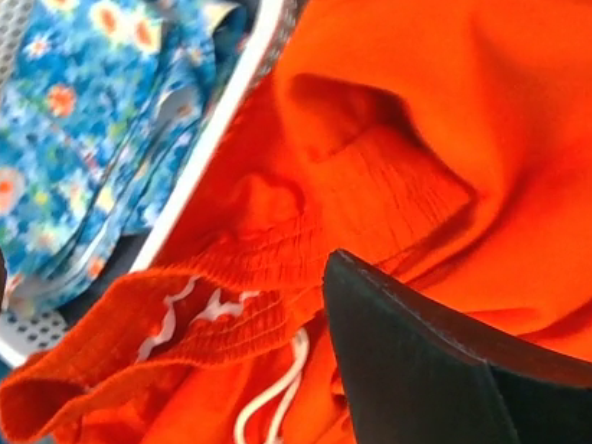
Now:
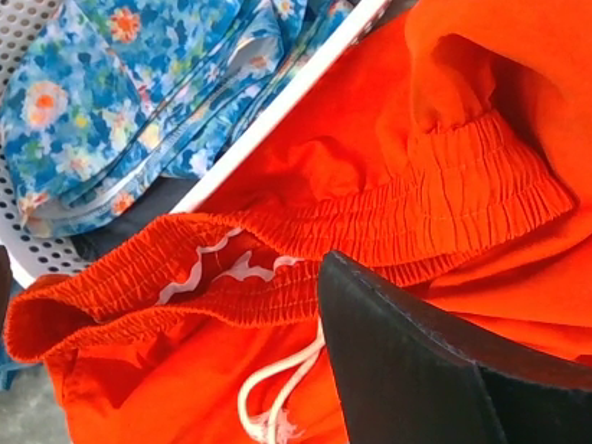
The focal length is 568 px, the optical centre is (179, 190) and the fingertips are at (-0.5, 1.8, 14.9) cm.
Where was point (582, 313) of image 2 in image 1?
[507, 296]
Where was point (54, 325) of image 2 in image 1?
[46, 401]
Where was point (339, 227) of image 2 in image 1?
[284, 253]
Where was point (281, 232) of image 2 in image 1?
[232, 269]
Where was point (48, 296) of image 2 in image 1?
[30, 377]
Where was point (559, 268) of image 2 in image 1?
[477, 257]
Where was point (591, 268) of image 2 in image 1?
[504, 251]
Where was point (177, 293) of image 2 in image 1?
[156, 346]
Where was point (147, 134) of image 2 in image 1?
[102, 198]
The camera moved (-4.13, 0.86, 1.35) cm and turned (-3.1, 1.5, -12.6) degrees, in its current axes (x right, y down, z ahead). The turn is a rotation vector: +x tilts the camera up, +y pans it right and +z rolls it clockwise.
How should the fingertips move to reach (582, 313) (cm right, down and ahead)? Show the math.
Same point in image 1: (507, 296)
Lens distortion: small
With the camera's turn undone = (507, 296) rotated by (3.1, -1.5, 12.6) degrees = (457, 329)
Parallax in x = 457 - 582 = -125 px
Pixels from centre = 457 - 179 = 278 px
Depth = (focal length · move right - pixels from centre · move ahead) / parallax = (568 · (-4.13) - 278 · 1.35) / (-125) = (-2345.84 - 375.3) / (-125) = -2721.14 / (-125) = 21.8 cm
Right of the camera ≈ 15.7 cm
Down from the camera ≈ 4.8 cm
From the fingertips = (right, down, depth) - fingertips = (15.7, 4.8, 21.8) - (-0.5, 1.8, 14.9) = (16.2, 3.0, 6.9) cm
Would the fingertips close on that exact spot? no
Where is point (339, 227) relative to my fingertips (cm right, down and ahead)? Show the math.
Same point in image 1: (284, 253)
Lens distortion: small
With the camera's turn undone = (284, 253) rotated by (3.1, -1.5, 12.6) degrees = (256, 242)
Parallax in x = 256 - 339 = -83 px
Pixels from centre = 256 - 179 = 77 px
Depth = (focal length · move right - pixels from centre · move ahead) / parallax = (568 · (-4.13) - 77 · 1.35) / (-83) = (-2345.84 - 103.95) / (-83) = -2449.79 / (-83) = 29.5 cm
Right of the camera = (x - centre x) · depth / focal length = (339 - 179) · 29.5 / 568 = 8.3 cm
Down from the camera = (y - centre y) · depth / focal length = (227 - 190) · 29.5 / 568 = 1.9 cm
From the fingertips = (right, down, depth) - fingertips = (8.3, 1.9, 29.5) - (-0.5, 1.8, 14.9) = (8.8, 0.1, 14.6) cm
Would the fingertips close on that exact spot? no
